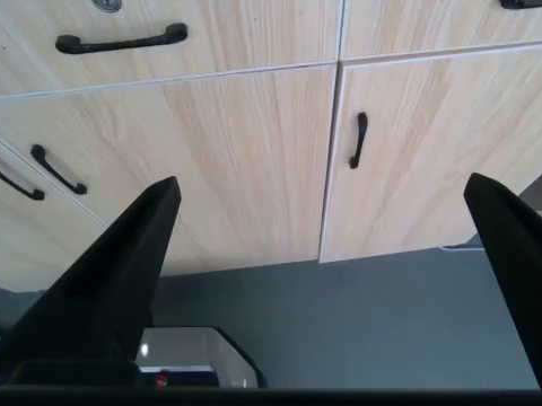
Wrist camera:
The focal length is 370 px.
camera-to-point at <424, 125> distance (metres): 0.58
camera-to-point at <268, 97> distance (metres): 0.49
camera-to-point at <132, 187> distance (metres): 0.69
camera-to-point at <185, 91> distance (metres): 0.47
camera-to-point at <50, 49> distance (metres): 0.40
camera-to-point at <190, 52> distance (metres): 0.42
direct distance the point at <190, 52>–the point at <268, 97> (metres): 0.12
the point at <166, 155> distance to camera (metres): 0.60
